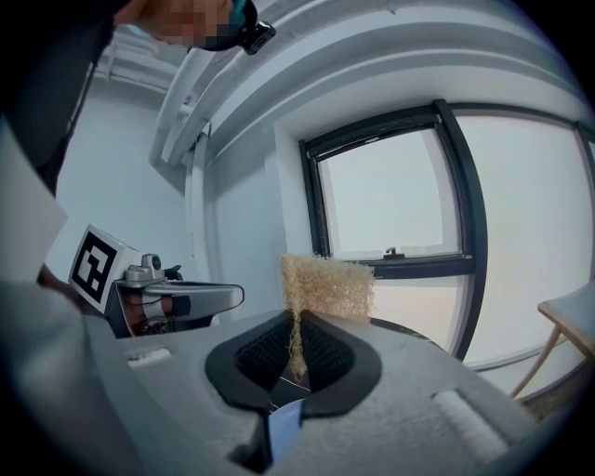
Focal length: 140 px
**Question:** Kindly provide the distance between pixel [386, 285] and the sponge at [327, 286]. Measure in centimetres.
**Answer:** 83.4 cm.

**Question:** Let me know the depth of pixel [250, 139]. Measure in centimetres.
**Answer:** 79.5 cm.

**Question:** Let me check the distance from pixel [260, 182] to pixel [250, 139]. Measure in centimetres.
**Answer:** 35.6 cm.

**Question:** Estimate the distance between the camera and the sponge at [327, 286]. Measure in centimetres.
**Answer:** 10.0 cm.

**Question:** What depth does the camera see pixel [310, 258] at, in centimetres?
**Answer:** 10.9 cm.

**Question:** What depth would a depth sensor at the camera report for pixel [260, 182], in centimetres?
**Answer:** 75.6 cm.

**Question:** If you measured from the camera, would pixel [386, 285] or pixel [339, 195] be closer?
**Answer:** Pixel [386, 285].

